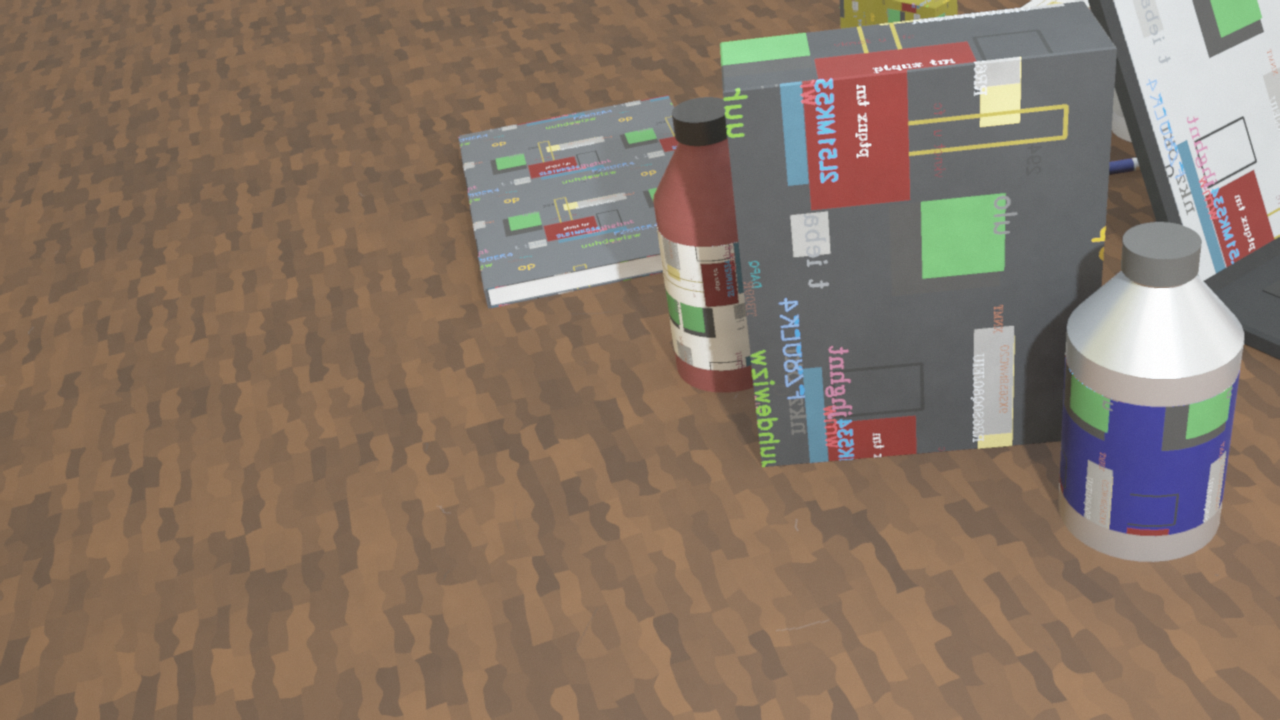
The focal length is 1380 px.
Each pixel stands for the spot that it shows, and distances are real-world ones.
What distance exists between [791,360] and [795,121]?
12.4cm

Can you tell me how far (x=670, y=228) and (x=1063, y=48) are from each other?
0.718 feet

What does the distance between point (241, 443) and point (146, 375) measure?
11.5cm

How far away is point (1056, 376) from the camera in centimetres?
66.1

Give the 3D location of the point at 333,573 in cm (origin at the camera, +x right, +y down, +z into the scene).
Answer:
(-14.9, 10.4, 67.4)

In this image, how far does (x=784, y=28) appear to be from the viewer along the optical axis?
46.71 inches

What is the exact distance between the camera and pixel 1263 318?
2.384ft

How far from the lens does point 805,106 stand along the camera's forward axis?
1.926 feet

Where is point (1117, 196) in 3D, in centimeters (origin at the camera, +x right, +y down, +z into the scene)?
(30.2, -10.4, 87.6)

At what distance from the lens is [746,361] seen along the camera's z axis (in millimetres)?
745

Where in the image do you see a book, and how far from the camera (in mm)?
(568, 199), 941 mm

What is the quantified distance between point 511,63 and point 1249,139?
25.29 inches

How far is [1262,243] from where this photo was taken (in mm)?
768

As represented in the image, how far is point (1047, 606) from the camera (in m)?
0.594

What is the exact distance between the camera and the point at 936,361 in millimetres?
658

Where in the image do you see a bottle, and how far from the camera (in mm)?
[1149, 403], 562 mm

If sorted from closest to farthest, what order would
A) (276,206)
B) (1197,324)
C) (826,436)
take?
(1197,324) < (826,436) < (276,206)

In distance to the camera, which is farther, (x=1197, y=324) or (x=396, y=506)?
(x=396, y=506)

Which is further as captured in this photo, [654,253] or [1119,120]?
[1119,120]
